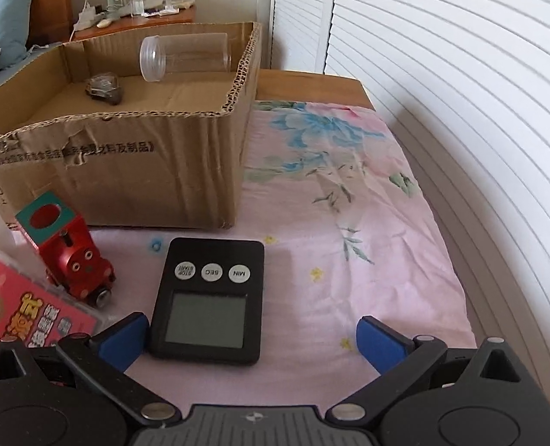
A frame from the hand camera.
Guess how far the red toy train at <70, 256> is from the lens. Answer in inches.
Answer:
approximately 4.7 inches
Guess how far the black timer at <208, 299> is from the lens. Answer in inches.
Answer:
approximately 5.9 inches
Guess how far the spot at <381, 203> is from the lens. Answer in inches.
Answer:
approximately 8.3 inches
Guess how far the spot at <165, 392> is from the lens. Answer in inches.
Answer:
approximately 4.8 inches
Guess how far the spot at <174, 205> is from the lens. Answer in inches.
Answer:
approximately 6.6 inches
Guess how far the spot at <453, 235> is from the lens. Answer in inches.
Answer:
approximately 14.0 inches
